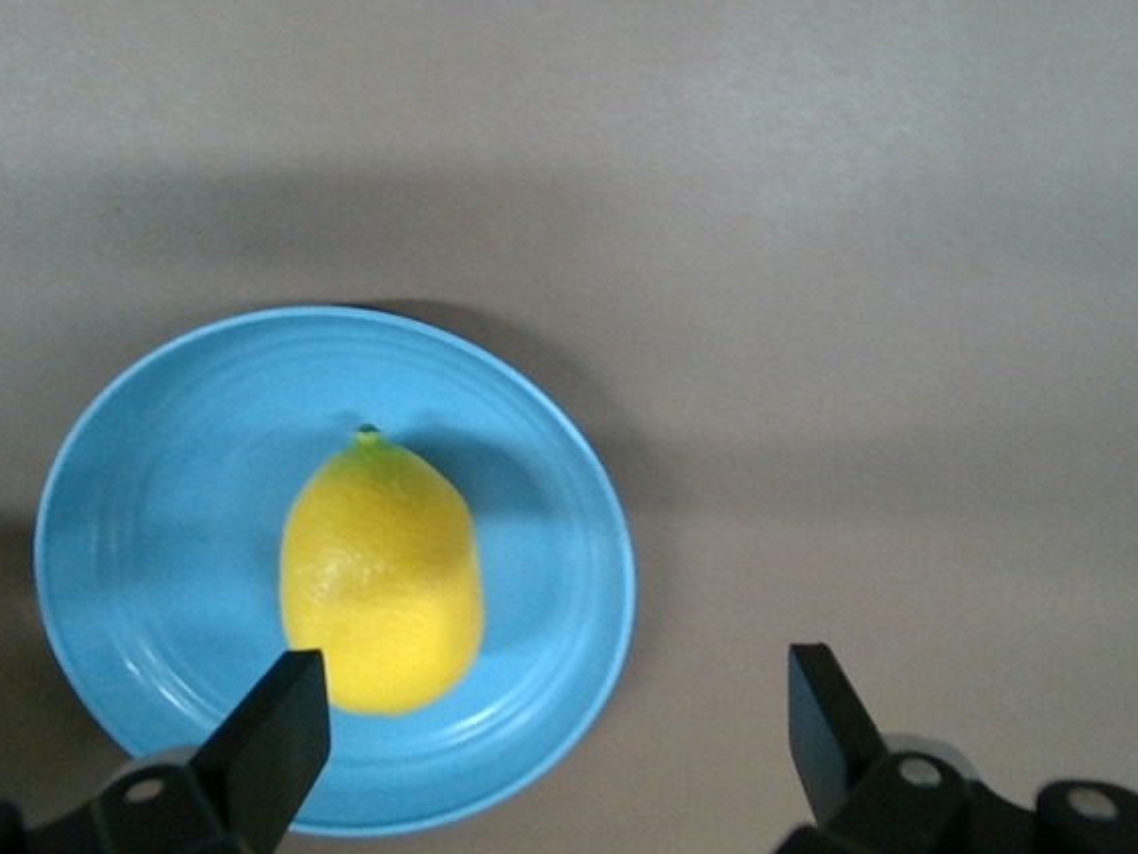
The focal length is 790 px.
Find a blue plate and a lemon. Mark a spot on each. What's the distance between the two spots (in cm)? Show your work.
Blue plate: pixel (175, 479), depth ≈ 25.7 cm
Lemon: pixel (378, 540), depth ≈ 22.1 cm
Offset in the image plane ≈ 7.9 cm
Depth offset = 25.7 - 22.1 = 3.6 cm
Straight-line distance = sqrt(offset in the image plane^2 + depth offset^2) = sqrt(7.9^2 + 3.6^2) = 8.7 cm
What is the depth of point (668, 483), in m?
0.282
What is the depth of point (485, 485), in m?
0.268
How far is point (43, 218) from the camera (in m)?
0.248
